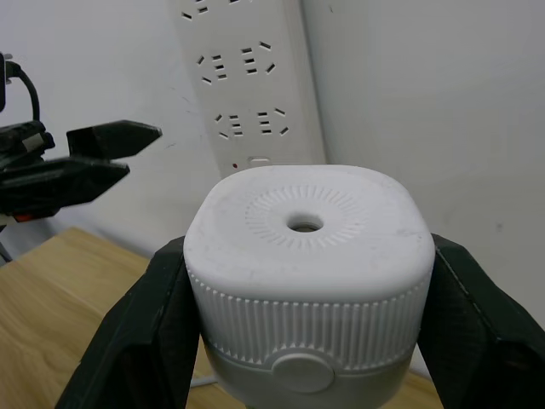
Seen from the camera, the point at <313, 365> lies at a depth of 2.6 inches.
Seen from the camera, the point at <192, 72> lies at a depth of 10.6 inches.
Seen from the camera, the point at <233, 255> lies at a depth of 2.7 inches.
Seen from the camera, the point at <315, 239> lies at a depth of 2.9 inches.
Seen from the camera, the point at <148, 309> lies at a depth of 2.5 inches.
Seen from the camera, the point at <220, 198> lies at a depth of 3.6 inches.
